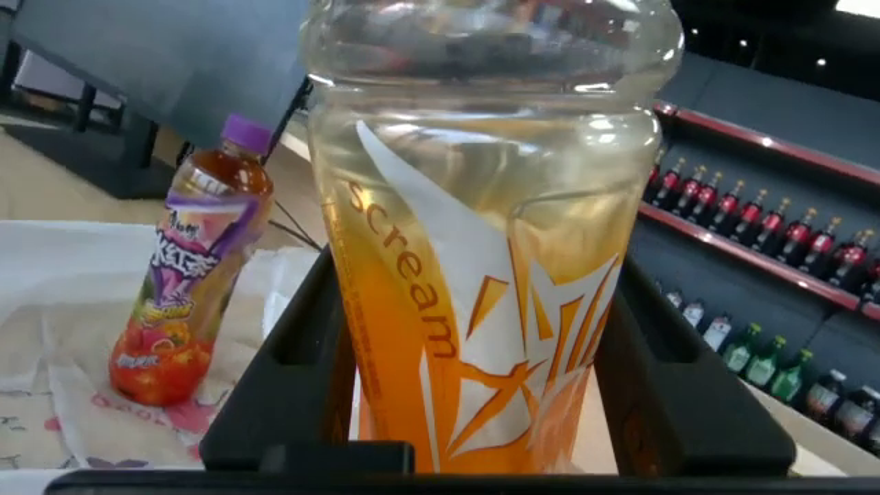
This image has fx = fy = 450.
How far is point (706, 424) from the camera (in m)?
0.067
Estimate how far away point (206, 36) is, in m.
0.685
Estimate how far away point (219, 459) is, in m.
0.062
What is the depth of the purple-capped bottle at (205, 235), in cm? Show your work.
True size ≈ 22.1 cm
Edges: (139, 403), (251, 122)
Size in the image = √((251 − 139)² + (403 − 122)²) = 302 px
Distance = focal length × true size ÷ size in the image = 450 × 22.1 ÷ 302 = 32.9 cm
